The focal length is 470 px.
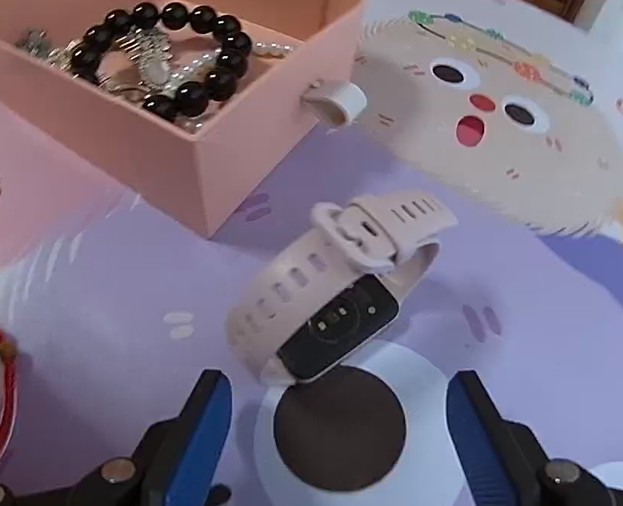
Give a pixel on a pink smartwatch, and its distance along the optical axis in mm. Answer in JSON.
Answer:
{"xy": [337, 283], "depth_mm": 100}

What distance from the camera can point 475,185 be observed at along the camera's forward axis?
7.54 inches

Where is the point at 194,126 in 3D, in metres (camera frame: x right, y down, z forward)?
(-0.049, -0.052, 0.184)

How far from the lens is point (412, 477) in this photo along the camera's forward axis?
0.127 metres

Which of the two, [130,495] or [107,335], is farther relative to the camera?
[107,335]

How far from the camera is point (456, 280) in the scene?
0.542 ft

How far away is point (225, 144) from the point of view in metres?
0.140

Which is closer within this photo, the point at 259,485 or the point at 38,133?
the point at 259,485

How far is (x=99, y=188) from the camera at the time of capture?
17.2 cm

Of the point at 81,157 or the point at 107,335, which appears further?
the point at 81,157

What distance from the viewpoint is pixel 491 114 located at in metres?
0.221

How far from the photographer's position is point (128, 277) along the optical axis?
6.05 inches

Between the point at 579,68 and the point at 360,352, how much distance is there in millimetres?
262

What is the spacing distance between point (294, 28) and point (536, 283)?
0.176 meters

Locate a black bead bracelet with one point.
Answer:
[185,55]

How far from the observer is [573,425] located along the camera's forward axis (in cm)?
13.7

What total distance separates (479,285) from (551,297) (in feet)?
0.106

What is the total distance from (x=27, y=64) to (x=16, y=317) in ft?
0.317

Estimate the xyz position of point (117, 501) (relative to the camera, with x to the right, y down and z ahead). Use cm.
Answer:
(-3.4, 4.3, 6.7)

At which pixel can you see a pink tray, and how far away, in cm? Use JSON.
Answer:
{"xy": [216, 161], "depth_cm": 14.0}
